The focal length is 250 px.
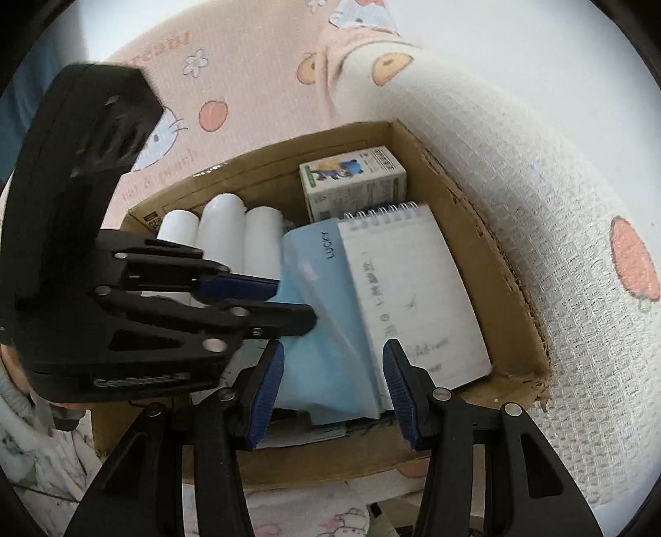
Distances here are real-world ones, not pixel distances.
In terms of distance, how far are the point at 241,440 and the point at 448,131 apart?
0.214m

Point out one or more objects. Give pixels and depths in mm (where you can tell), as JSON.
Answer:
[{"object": "blue pouch", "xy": [322, 264], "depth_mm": 191}, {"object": "notepad", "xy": [413, 289], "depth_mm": 162}, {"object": "box", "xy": [509, 272]}, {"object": "pink-and-white waffle cloth", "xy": [578, 207]}]

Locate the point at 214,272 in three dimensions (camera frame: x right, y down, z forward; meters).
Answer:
(-0.076, -0.002, 0.154)

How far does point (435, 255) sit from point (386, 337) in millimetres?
69

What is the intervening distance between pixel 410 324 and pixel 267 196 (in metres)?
0.193

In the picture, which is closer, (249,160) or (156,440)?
(156,440)

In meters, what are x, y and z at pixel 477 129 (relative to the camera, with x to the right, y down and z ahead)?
(0.098, -0.097, 0.128)

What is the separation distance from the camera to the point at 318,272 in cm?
18.9

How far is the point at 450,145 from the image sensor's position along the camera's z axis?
157 mm

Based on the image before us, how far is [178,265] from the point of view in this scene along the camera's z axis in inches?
5.40

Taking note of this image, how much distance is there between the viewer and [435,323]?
0.492 feet

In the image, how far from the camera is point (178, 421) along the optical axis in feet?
0.210

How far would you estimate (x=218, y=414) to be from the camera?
6.6cm

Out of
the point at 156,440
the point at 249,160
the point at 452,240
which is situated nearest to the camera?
the point at 156,440

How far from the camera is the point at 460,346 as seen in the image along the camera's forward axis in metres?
0.141

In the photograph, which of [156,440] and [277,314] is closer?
[156,440]

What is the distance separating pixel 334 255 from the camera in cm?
19.3

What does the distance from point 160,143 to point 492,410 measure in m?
0.652
